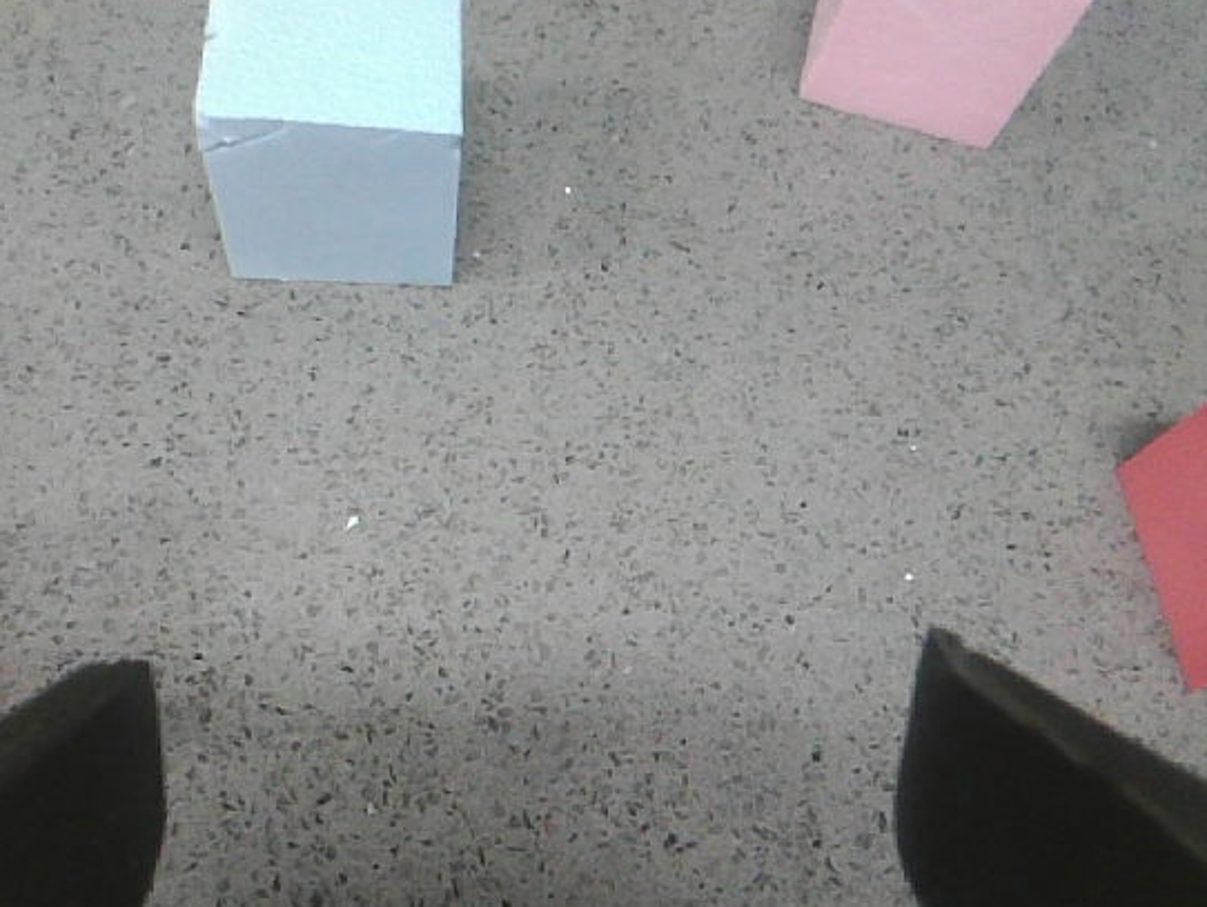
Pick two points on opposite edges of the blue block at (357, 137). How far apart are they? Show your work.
True size ~ 5.9 cm
Edge pixels: (199, 137), (462, 137)
Size in pixels = 462 - 199 = 263 px
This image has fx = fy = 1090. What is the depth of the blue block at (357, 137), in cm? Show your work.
Distance from the camera = focal length * true size / size in pixels = 1090 * 5.9 / 263 = 24.5 cm
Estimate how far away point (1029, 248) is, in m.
0.332
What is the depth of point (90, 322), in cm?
28.4
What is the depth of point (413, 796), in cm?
24.2
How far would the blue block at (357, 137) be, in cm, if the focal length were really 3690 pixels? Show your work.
Distance from the camera = focal length * true size / size in pixels = 3690 * 5.9 / 263 = 82.8 cm
